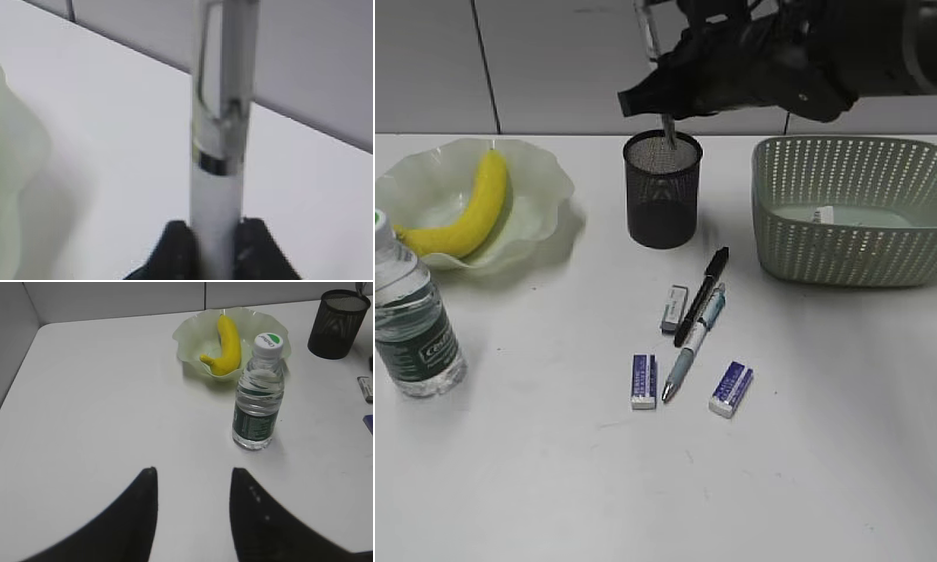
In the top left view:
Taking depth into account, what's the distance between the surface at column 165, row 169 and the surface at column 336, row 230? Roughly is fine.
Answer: 11 cm
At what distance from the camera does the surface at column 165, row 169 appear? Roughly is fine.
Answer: 33 cm
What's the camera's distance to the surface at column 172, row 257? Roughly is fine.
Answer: 10 cm
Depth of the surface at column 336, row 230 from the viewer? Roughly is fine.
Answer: 30 cm
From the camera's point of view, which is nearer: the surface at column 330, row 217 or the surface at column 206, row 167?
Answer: the surface at column 206, row 167
